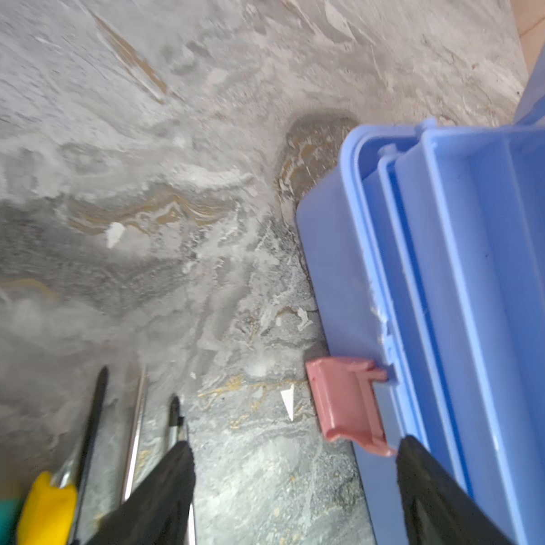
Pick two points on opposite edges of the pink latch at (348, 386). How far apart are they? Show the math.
Physical size ≈ 4.7 cm
Edges: (345, 357), (354, 441)
Size in pixels = √((354 - 345)² + (441 - 357)²) = 84 px
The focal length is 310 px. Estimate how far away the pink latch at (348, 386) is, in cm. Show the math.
Depth = focal length × physical size / size in pixels = 310 × 4.7 / 84 = 17.3 cm
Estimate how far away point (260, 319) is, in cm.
19.0
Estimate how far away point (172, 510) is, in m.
0.078
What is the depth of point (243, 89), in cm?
20.7
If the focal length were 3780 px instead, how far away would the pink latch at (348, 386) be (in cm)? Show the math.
Depth = focal length × physical size / size in pixels = 3780 × 4.7 / 84 = 211.5 cm
